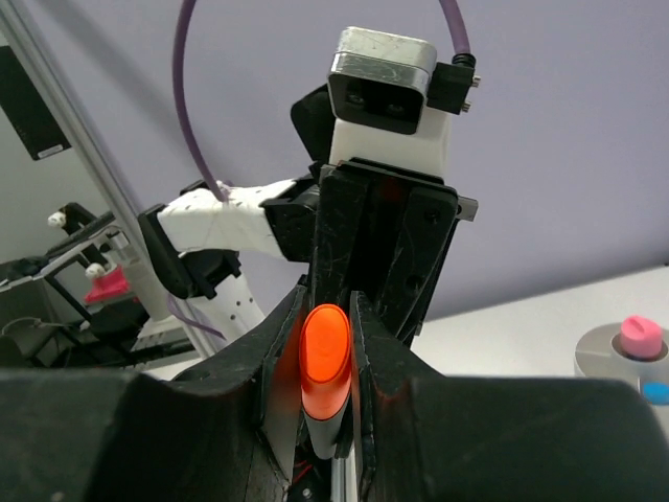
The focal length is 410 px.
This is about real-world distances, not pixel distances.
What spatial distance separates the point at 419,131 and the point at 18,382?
0.182 m

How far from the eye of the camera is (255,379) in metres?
0.073

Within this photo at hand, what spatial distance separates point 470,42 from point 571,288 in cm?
51.1

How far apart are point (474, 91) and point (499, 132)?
0.088 meters

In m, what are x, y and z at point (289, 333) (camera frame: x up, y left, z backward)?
(-0.021, 0.014, -0.104)

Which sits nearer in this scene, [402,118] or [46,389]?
[46,389]

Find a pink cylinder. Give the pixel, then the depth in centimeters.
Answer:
(639, 336), 49.7 centimeters

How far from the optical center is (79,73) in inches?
26.37

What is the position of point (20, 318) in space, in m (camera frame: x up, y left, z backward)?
(-0.405, 1.862, -2.336)

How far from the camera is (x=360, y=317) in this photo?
4.51 inches

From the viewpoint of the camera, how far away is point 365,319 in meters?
0.113

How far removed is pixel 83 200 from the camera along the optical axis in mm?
2097

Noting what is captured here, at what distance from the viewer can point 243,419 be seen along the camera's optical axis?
5.3 centimetres

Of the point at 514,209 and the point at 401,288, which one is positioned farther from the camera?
the point at 514,209

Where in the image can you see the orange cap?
[325,361]

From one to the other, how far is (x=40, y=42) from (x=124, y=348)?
1405mm

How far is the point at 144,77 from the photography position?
0.675 metres

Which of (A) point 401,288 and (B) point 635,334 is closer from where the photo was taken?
(A) point 401,288

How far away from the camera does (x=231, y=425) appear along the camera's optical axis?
0.049m
